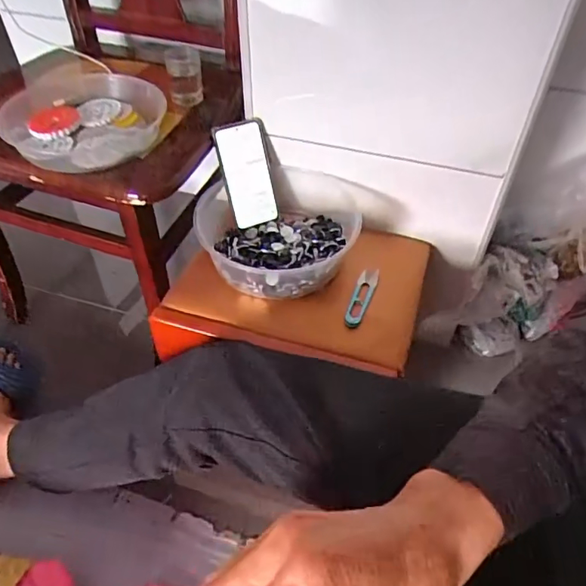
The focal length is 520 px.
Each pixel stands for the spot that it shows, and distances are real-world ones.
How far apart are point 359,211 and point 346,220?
0.127 ft

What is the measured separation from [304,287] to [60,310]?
22.43 inches

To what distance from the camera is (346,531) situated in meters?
0.260

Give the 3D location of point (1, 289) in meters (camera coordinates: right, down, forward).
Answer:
(-0.539, -0.006, 0.962)

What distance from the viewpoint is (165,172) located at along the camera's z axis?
725 mm

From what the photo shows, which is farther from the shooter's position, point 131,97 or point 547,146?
point 547,146

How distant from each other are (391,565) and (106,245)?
0.669 m

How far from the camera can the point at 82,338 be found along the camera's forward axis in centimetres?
105.9

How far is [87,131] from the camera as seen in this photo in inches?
28.57

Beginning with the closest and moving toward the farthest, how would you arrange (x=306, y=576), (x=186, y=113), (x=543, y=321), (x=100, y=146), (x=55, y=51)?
(x=306, y=576)
(x=100, y=146)
(x=186, y=113)
(x=55, y=51)
(x=543, y=321)

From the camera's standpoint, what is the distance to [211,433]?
1.830 ft

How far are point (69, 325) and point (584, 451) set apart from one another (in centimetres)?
96.4

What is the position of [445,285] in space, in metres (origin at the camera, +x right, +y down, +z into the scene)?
(0.259, -0.012, 0.885)

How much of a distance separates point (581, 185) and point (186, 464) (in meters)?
0.765

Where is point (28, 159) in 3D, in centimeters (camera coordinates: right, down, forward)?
(-34.5, -17.4, 67.7)

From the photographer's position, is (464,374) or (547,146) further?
(464,374)

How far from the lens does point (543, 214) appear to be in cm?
90.6

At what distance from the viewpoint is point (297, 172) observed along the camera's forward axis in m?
0.809

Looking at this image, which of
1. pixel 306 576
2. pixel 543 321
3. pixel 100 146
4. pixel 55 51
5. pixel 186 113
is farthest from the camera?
pixel 543 321

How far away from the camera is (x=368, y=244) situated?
0.830 m

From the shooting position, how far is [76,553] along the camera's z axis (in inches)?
30.77

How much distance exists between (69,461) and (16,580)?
152mm

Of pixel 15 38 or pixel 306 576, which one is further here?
pixel 15 38
